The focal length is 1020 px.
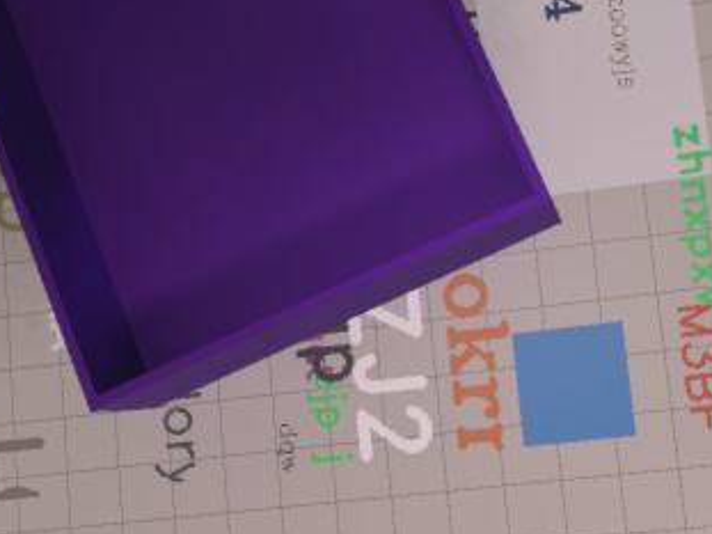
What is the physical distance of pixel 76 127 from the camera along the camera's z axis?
32.9 centimetres

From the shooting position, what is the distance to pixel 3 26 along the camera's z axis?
0.33 metres

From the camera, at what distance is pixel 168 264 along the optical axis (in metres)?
0.32

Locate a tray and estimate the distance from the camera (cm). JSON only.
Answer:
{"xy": [227, 76], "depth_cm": 31.8}

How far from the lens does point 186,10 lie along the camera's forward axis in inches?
12.75

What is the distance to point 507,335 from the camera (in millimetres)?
288

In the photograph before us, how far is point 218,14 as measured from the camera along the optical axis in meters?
0.32
